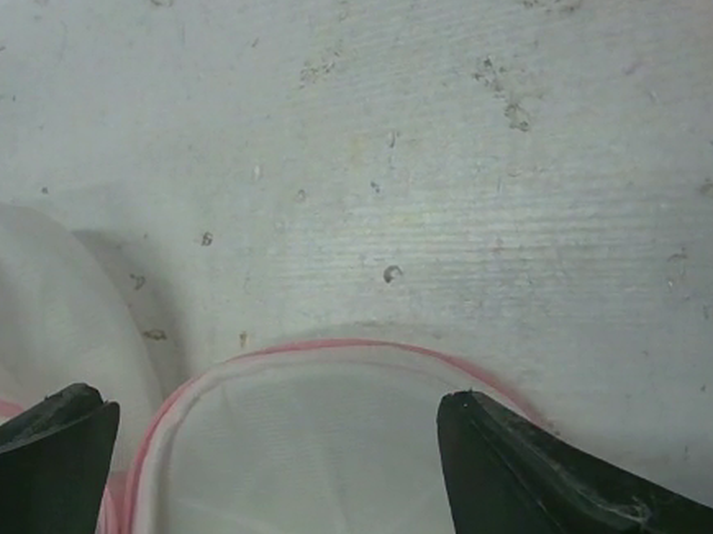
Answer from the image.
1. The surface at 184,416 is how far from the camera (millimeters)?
~243 mm
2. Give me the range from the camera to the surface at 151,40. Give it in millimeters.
~298 mm
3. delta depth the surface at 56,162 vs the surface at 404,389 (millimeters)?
~74 mm
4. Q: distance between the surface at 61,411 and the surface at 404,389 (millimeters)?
~141 mm
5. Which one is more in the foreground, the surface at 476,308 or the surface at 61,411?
the surface at 61,411
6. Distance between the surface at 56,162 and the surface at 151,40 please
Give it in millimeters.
~71 mm
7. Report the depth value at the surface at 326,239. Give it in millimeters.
~257 mm
